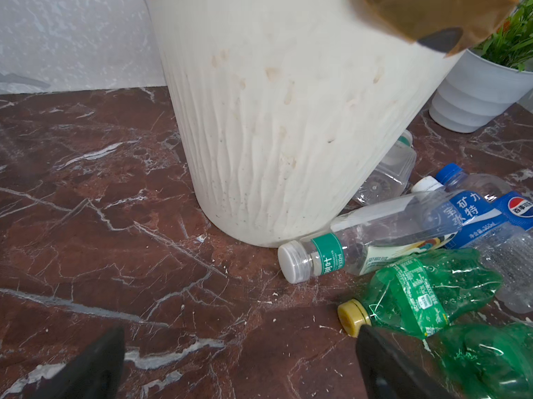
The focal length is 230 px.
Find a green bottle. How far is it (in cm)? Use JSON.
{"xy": [439, 283], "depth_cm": 23.5}
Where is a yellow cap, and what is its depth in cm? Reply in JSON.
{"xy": [353, 315], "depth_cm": 22.4}
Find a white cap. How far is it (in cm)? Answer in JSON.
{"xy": [293, 256], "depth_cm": 23.7}
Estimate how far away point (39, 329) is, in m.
0.231
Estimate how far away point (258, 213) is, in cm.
23.2
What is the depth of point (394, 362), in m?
0.071
